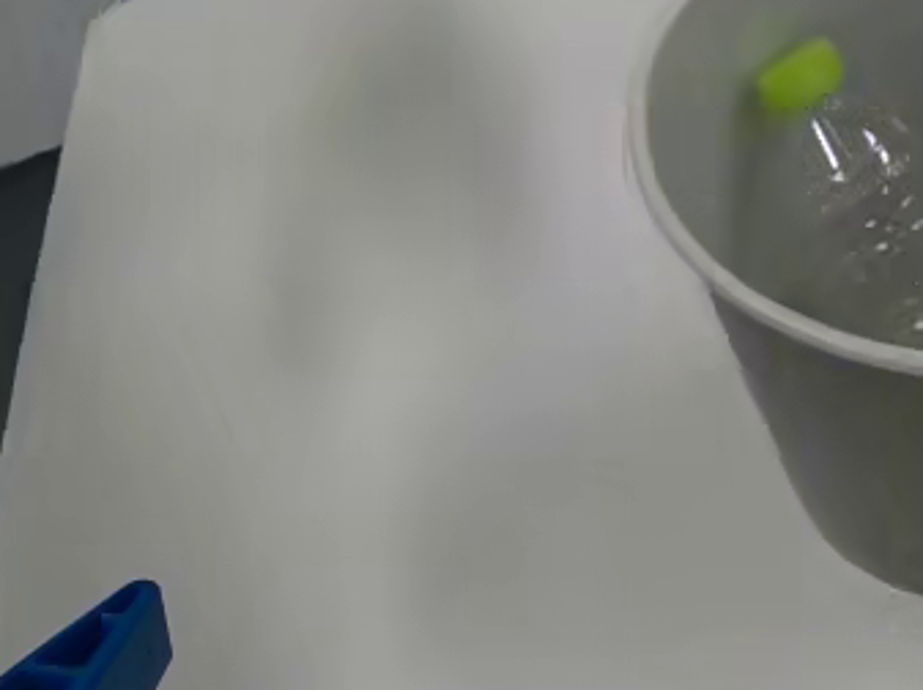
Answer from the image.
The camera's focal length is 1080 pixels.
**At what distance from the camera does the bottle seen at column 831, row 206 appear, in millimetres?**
Close to 455 millimetres.

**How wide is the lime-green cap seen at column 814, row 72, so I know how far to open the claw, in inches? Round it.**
I'd estimate 1 inch.

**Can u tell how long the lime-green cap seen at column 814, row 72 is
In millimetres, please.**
I'd guess 35 millimetres.

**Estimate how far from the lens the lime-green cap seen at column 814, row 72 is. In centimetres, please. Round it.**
Roughly 40 centimetres from the viewpoint.

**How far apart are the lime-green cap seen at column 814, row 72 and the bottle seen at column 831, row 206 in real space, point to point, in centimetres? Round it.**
About 7 centimetres.

